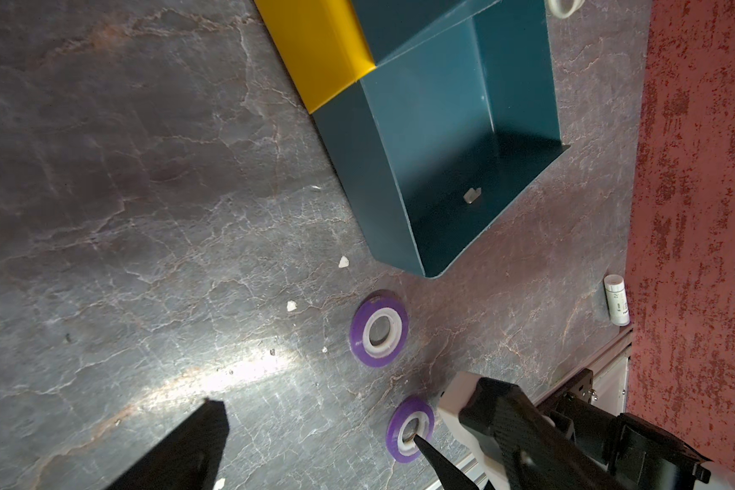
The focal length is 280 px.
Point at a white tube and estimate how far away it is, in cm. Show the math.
Pixel: (616, 301)
Edge pixels: (612, 274), (620, 326)
Size in pixels = sqrt((620 - 612)**2 + (326 - 274)**2) = 53 px
Real size ~ 9.7 cm
Distance = focal length * real size / size in pixels = 280 * 9.7 / 53 = 51.2 cm
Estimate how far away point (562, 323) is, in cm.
42.5
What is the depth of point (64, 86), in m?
0.129
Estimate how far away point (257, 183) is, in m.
0.177
